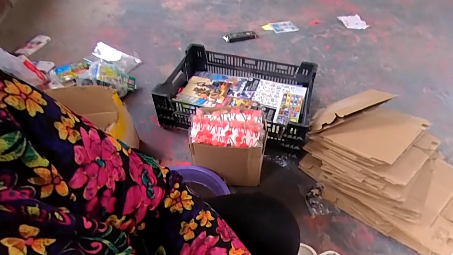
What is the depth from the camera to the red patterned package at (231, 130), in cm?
82.4
